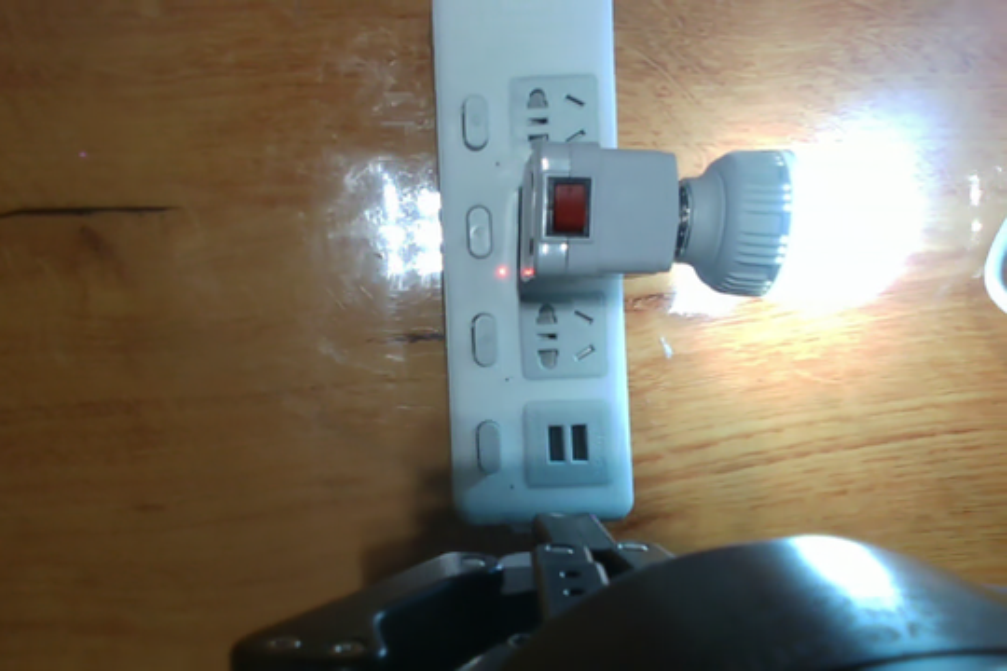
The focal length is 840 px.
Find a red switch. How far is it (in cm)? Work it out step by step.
Position in the image: (569, 196)
Opposite edges: (570, 181), (570, 235)
Span in the image = 235 - 181 = 54 px
Physical span ~ 1.7 cm
Depth = focal length * physical span / span in the image = 840 * 1.7 / 54 = 26.4 cm
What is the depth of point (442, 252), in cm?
33.3
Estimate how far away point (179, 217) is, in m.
0.362
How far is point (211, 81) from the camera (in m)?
0.362
